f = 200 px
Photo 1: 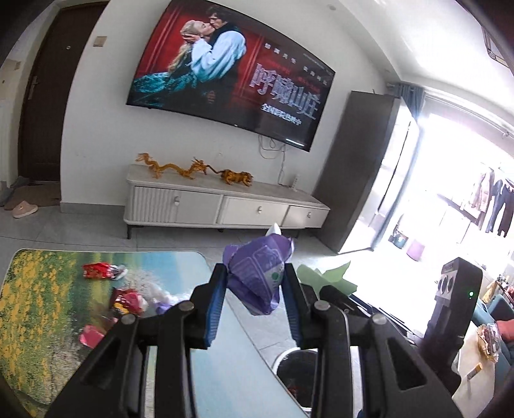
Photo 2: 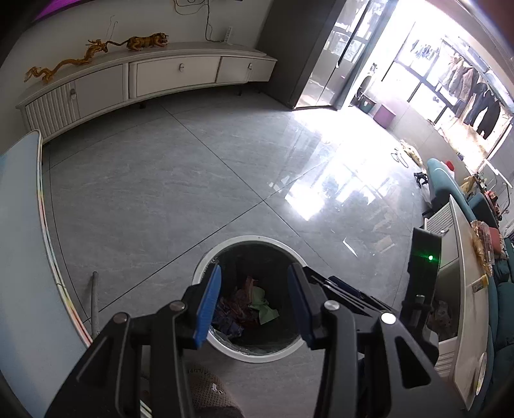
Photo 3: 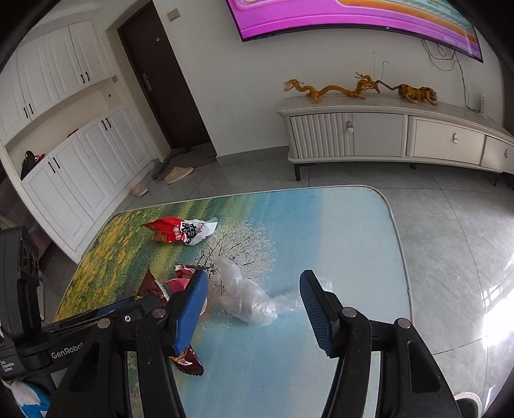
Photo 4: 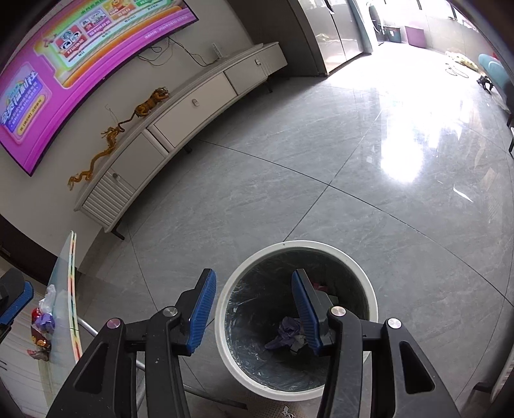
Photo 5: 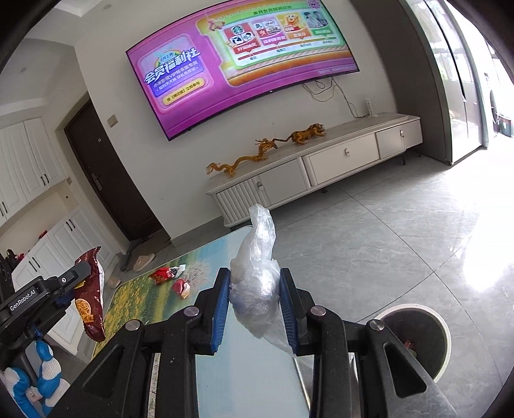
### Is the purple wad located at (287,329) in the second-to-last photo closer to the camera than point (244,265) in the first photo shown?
no

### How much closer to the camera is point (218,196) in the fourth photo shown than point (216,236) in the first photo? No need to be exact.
65 centimeters

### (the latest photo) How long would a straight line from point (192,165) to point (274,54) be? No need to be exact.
103 centimeters

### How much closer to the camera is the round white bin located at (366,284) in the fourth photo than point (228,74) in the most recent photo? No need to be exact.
79 centimeters

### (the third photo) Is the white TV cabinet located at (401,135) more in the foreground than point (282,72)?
yes

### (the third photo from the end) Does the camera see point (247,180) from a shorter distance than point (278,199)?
no

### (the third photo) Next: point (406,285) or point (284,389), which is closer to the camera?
point (284,389)

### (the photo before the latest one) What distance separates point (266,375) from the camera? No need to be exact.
24 centimeters

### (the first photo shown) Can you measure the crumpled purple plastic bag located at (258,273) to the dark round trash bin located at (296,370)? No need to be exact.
73 centimeters

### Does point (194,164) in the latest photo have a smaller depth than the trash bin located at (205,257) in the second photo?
no

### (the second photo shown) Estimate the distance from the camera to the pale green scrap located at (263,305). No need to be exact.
47 centimeters

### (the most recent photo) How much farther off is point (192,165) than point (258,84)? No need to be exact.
30 centimeters

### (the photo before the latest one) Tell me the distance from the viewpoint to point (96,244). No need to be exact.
121 centimeters

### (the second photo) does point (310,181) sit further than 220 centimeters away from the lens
no

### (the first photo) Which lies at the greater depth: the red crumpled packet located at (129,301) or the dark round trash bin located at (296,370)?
the dark round trash bin

